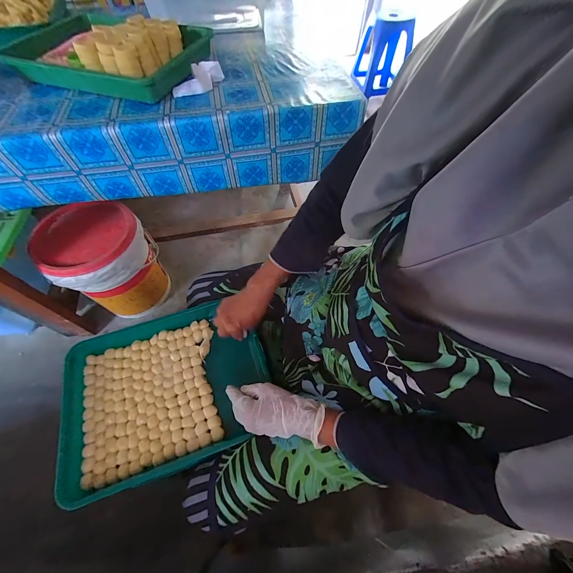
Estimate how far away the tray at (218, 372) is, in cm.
48.6
